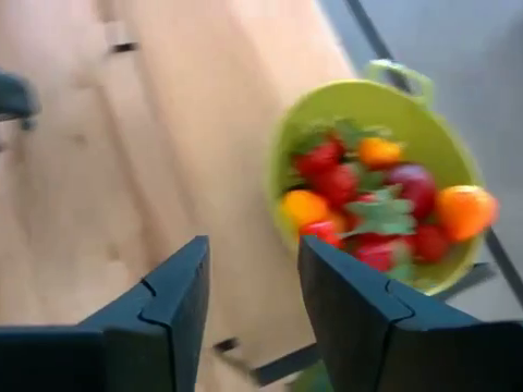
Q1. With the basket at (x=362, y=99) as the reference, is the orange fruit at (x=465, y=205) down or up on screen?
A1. Down

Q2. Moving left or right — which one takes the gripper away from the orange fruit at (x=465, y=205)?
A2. Left

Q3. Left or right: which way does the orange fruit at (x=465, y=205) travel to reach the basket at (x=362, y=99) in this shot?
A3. Left

